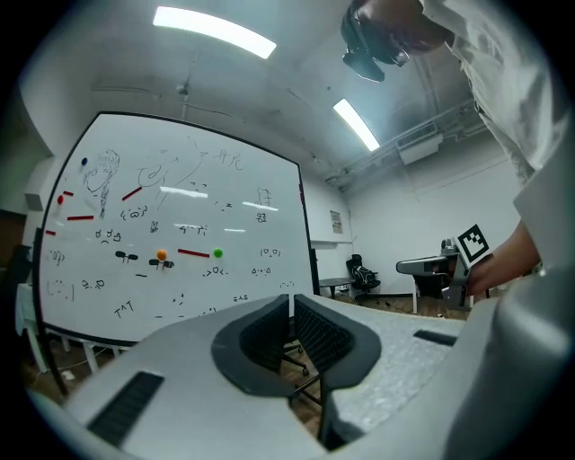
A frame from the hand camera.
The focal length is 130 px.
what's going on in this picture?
a fisheye view from a gripper shows a room with a big whiteboard covered in doodles and magnets, with a person in a white top leaning in on the right.
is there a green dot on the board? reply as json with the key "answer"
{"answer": "yes"}
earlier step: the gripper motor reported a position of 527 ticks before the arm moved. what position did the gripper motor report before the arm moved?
it reported 527 ticks.
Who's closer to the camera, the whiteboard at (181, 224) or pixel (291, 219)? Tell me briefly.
The whiteboard at (181, 224), it seems.
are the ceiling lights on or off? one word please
on
